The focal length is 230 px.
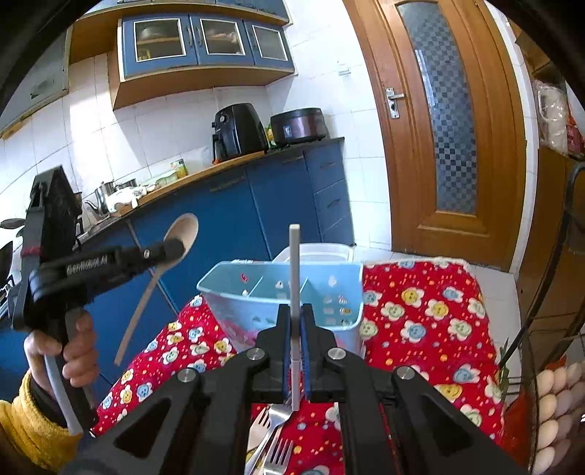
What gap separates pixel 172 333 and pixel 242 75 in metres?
1.352

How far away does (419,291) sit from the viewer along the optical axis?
0.331 meters

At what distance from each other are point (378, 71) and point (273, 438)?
1.457m

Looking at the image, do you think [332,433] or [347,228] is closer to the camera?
[332,433]

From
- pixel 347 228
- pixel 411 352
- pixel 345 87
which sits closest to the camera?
pixel 411 352

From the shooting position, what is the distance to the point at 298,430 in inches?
7.65

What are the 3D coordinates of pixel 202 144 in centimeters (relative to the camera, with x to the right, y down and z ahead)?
(-52.6, -63.2, 110.5)

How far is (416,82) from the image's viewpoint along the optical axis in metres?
0.773

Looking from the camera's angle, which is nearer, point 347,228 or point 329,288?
point 329,288

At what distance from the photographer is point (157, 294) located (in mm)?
617

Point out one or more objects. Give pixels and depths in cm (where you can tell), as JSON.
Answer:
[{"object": "white-handled fork", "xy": [294, 263], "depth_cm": 10.3}, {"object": "wooden door", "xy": [449, 128], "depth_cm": 81.5}, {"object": "light blue utensil box", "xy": [285, 292]}, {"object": "red flowered cloth", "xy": [431, 322], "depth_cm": 27.8}, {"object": "air fryer", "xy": [238, 130], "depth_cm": 90.9}, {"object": "cooker", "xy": [298, 126], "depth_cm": 107.9}]

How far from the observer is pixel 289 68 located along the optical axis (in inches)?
42.82

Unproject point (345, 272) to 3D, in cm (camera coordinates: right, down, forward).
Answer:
(5.6, 1.9, 23.5)

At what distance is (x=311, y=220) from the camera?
3.859 ft

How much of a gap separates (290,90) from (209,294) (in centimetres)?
155.0

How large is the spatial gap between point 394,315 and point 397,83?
1199 millimetres

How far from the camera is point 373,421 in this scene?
4.6 centimetres

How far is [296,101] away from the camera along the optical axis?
128.2cm
